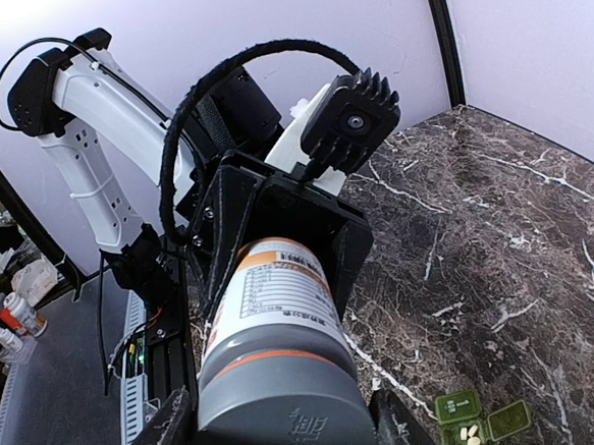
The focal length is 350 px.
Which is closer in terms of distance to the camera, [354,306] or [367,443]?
[367,443]

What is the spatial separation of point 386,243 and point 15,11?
2.500 ft

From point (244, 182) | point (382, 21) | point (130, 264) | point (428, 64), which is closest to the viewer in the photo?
point (244, 182)

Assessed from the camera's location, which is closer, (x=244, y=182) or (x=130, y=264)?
(x=244, y=182)

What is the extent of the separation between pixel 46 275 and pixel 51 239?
0.174m

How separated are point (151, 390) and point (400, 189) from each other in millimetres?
496

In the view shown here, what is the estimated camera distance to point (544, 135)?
55.9cm

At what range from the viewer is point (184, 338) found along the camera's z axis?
0.475 metres

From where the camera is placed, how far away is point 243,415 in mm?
71

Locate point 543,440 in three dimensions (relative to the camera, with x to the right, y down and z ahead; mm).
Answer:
(226, 194, 218)

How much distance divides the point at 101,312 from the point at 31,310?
20.2 centimetres

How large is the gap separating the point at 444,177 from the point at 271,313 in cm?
52.9

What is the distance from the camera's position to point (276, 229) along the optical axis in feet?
0.662

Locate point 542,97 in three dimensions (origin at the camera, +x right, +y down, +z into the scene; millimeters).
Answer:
(463, -237, 518)

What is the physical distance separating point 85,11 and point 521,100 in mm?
843

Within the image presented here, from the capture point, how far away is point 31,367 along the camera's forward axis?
52.8cm

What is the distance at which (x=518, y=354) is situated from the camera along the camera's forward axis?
293mm

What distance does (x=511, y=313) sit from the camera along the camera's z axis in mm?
332

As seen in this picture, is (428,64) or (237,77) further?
(428,64)

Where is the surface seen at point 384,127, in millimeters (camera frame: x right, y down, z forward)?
(43, -46, 163)

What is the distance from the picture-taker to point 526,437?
0.751 feet

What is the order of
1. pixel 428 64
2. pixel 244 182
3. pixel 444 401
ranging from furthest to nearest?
pixel 428 64 → pixel 444 401 → pixel 244 182

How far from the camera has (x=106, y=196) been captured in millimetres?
408
